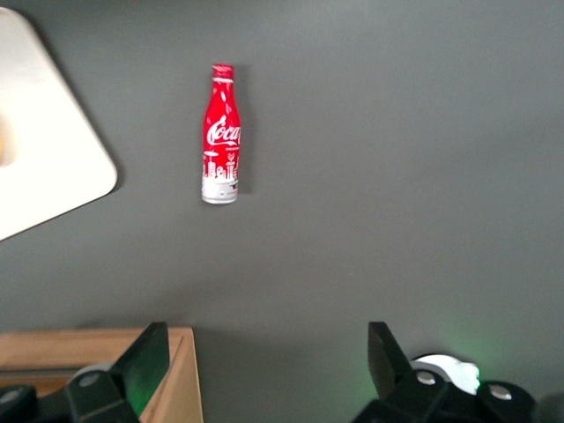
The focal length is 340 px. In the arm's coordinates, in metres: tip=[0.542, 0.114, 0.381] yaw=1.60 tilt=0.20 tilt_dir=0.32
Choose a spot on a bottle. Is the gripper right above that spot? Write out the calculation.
Bottle: at (222, 123)
Where the gripper would land: (265, 168)
Offset right in the image ≈ -0.053 m
Offset up in the image ≈ 0.070 m
Image right, in the arm's axes = (cos(yaw), sin(yaw)) = (cos(1.60), sin(1.60)) = (-0.029, 1.000)
Image up, in the arm's axes = (-sin(yaw), cos(yaw)) = (-1.000, -0.029)
Move = offset right × image right + offset up × image up = -0.053 × (-0.029, 1.000) + 0.070 × (-1.000, -0.029) = (-0.068, -0.055) m
Target = tip + move = (0.542, 0.114) + (-0.068, -0.055) = (0.474, 0.059) m
Distance to move = √((-0.068)² + (-0.055)²) = 0.087 m
Lined up (within 0.02 m)? 0.087 ≥ 0.02, so no
